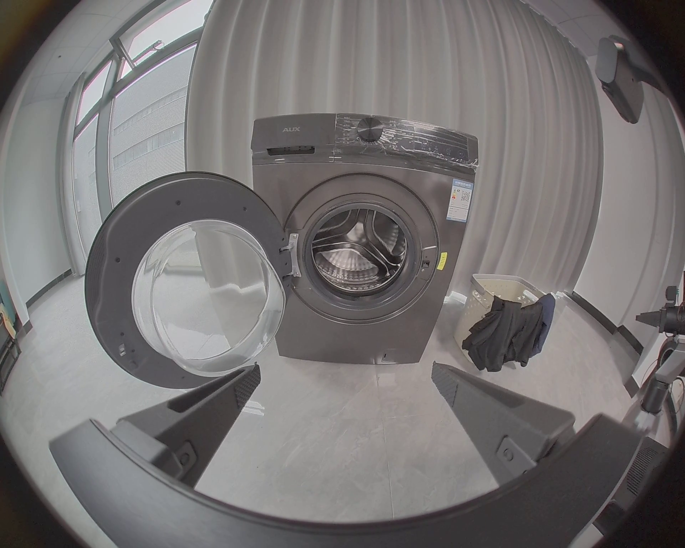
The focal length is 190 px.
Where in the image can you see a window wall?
(128, 121)

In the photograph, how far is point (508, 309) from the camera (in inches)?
20.21

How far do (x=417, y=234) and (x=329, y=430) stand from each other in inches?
25.47

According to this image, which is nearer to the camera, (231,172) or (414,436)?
(414,436)

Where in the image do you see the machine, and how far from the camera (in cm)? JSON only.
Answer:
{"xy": [360, 235], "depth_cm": 77.0}

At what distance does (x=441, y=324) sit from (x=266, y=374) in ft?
2.999

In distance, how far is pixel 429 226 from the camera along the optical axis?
46.3cm

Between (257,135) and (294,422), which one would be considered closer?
(257,135)

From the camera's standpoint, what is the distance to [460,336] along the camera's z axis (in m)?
0.782

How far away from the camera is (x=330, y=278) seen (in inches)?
25.75

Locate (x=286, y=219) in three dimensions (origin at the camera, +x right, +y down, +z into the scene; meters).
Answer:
(-0.146, -0.143, 0.468)

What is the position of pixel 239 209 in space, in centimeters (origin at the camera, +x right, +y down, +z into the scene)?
(-19.9, -12.5, 32.1)

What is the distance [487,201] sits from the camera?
35.88 inches

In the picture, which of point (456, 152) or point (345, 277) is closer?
point (456, 152)

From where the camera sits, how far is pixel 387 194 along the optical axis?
43.3 centimetres

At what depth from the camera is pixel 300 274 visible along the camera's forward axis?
0.544 metres

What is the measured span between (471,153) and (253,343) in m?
0.703

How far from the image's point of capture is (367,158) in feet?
1.276

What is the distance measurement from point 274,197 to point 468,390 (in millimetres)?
506
